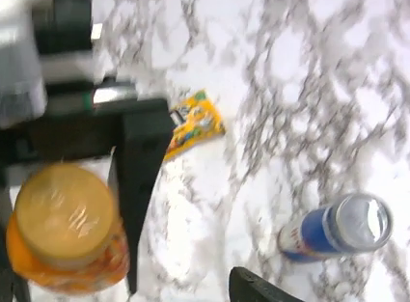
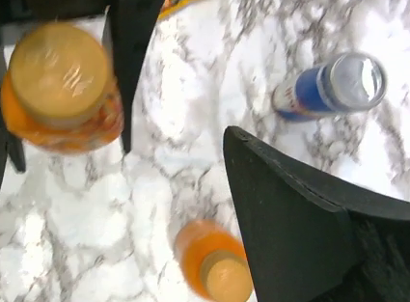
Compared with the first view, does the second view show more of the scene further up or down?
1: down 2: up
1
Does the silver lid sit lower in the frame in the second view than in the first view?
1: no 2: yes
1
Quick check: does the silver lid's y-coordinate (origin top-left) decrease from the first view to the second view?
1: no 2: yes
2
